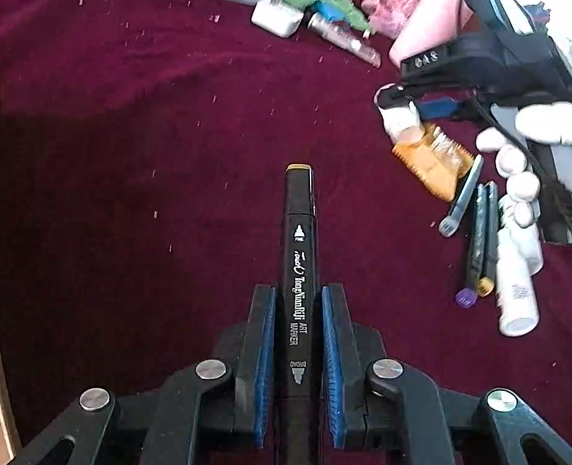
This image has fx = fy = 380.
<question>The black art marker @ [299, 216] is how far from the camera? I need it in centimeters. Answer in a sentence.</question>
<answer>The image puts the black art marker @ [299, 216] at a depth of 13.1 centimetres.</answer>
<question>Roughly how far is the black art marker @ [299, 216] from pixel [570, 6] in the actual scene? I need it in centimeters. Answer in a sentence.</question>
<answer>The real-world distance between the black art marker @ [299, 216] and pixel [570, 6] is approximately 126.2 centimetres.</answer>
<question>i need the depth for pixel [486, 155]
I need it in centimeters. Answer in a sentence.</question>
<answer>By my estimate, pixel [486, 155] is 39.2 centimetres from the camera.</answer>
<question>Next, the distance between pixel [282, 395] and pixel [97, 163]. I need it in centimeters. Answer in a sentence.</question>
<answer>The actual distance between pixel [282, 395] and pixel [97, 163] is close to 16.4 centimetres.</answer>
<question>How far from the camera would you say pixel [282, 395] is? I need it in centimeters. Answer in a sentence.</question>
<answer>Looking through the camera, pixel [282, 395] is about 9.5 centimetres away.</answer>
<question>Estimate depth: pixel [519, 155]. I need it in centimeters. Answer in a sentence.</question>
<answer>In this image, the depth of pixel [519, 155] is roughly 20.4 centimetres.</answer>
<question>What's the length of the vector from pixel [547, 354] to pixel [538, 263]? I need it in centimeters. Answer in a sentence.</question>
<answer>The distance separating pixel [547, 354] and pixel [538, 263] is roughly 7.8 centimetres.</answer>
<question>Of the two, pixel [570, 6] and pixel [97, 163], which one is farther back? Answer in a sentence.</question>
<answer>Looking at pixel [570, 6] and pixel [97, 163], the one further back is pixel [570, 6].</answer>
